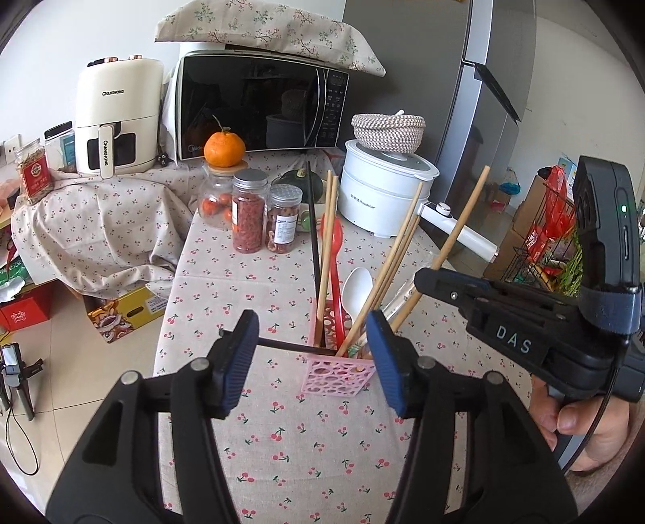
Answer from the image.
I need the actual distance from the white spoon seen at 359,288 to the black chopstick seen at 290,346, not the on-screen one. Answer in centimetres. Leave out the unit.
10.8

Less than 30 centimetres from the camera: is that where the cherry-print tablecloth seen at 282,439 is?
yes

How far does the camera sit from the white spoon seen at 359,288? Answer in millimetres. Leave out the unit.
253

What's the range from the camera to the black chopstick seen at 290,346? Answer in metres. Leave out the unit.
0.172

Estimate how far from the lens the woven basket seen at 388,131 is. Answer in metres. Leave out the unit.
0.463

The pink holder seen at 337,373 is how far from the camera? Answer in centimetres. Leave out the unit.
22.6

